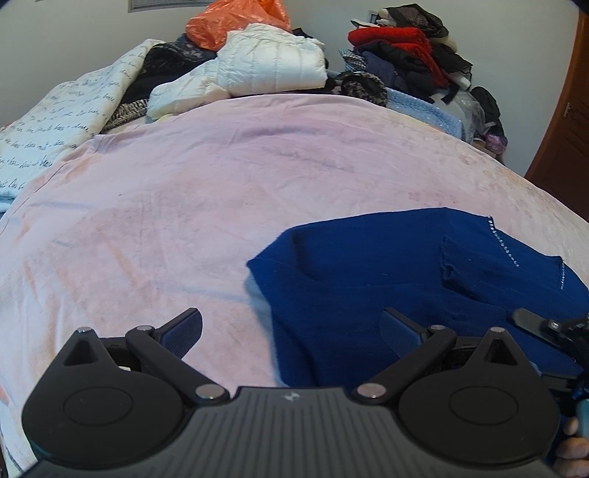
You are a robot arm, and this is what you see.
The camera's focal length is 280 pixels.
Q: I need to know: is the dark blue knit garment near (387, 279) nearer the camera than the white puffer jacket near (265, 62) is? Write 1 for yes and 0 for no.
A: 1
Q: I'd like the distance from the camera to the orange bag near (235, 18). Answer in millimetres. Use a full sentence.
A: From the lens, the orange bag near (235, 18) is about 665 millimetres away.
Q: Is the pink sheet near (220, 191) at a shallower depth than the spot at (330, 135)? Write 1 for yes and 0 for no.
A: 1
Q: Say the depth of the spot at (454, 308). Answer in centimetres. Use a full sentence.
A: The estimated depth of the spot at (454, 308) from the camera is 22.6 centimetres.
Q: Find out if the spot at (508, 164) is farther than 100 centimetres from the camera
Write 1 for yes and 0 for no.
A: 1
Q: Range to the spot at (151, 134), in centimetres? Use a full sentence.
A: In camera coordinates, the spot at (151, 134) has a depth of 42.4 centimetres.
